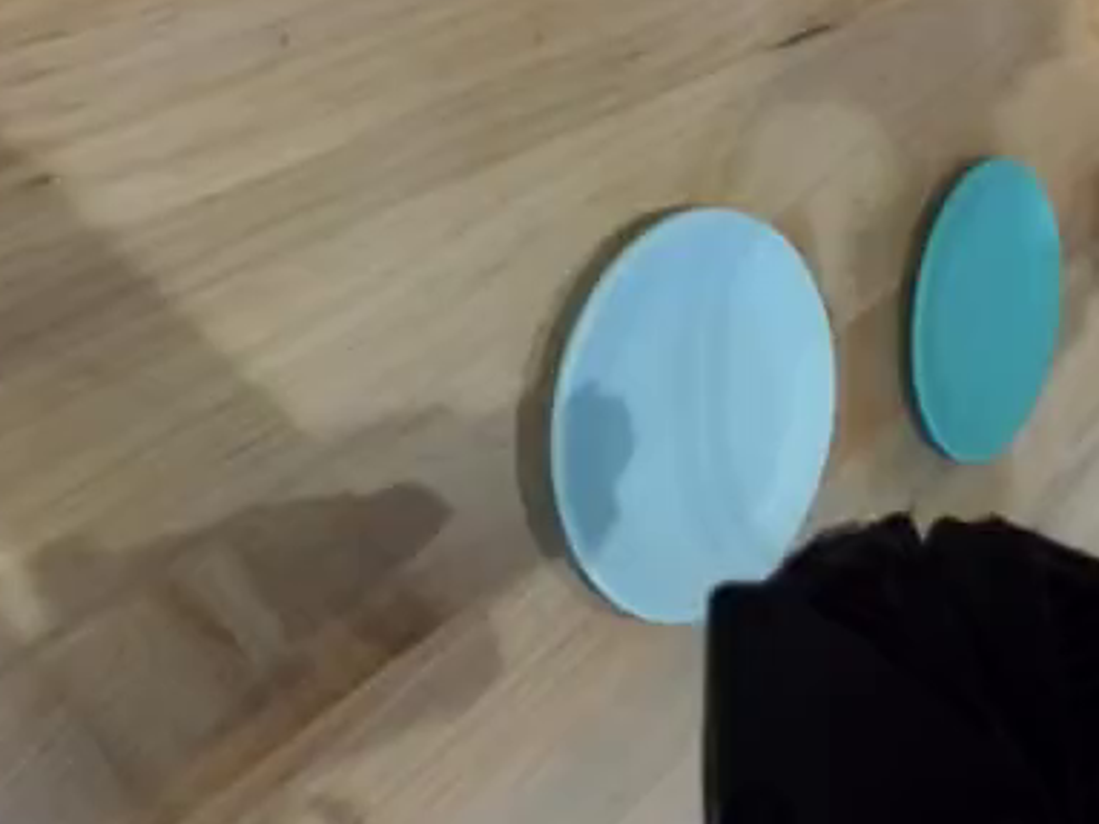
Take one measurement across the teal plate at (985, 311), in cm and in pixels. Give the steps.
Actual size: about 11.6 cm
Edge pixels: (984, 159), (984, 460)
Size in pixels = 460 - 159 = 301 px
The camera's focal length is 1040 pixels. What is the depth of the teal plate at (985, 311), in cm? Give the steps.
Distance = focal length * actual size / size in pixels = 1040 * 11.6 / 301 = 40.1 cm
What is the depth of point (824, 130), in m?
0.321
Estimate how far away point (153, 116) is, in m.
0.182
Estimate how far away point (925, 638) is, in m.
0.153
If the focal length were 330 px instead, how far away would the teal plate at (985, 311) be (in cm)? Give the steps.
Distance = focal length * actual size / size in pixels = 330 * 11.6 / 301 = 12.7 cm
